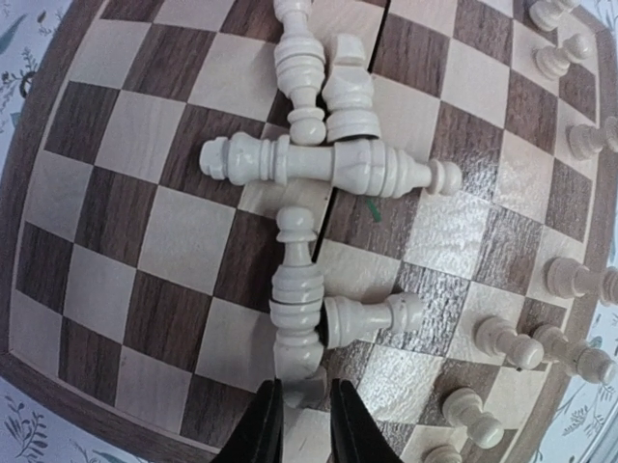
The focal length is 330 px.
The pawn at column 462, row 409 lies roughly 6 centimeters from the fingertips.
